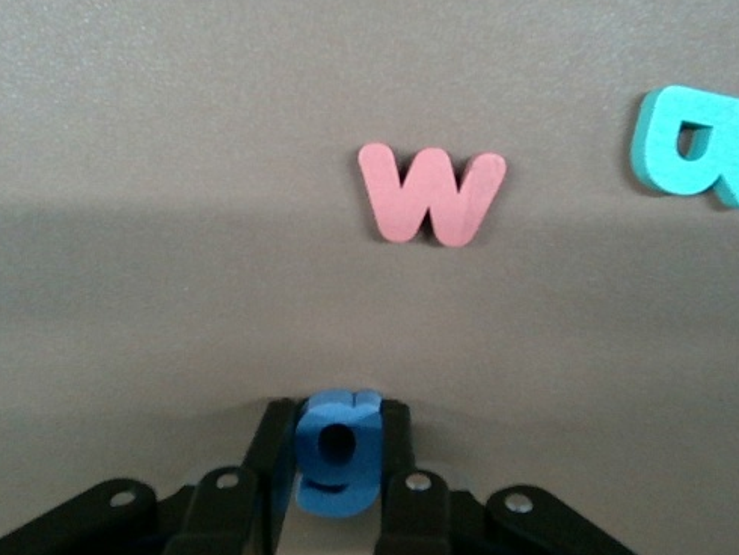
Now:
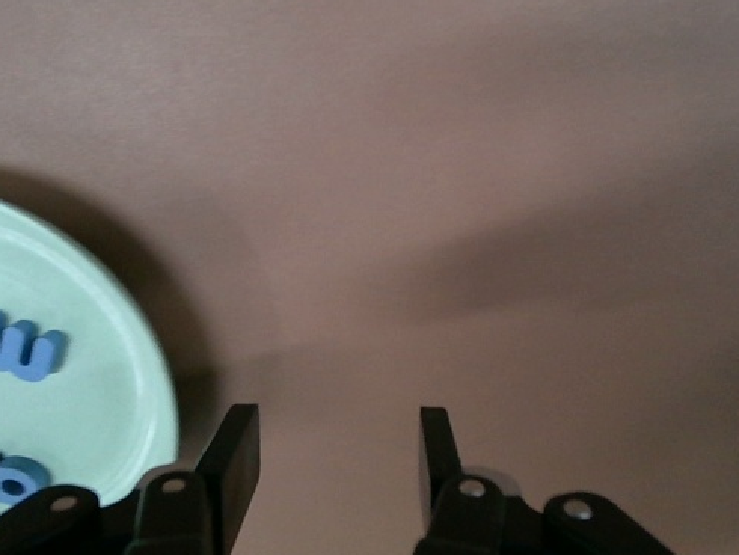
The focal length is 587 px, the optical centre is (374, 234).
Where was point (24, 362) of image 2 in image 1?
out of view
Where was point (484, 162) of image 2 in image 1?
out of view
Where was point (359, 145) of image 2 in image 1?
out of view
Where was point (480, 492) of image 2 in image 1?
on the gripper
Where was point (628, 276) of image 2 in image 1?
out of view
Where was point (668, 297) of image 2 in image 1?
out of view
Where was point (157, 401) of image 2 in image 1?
out of view
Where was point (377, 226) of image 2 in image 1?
out of view
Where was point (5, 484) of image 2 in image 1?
out of view
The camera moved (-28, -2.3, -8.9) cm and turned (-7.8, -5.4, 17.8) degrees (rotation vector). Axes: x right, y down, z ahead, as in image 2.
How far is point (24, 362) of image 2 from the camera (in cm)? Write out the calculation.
Match in image 1: out of view, so can't triangulate
Depth by eye ≈ 25.5 cm
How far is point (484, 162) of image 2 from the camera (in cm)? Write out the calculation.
Match in image 1: out of view, so can't triangulate
Depth by eye ≈ 23.5 cm
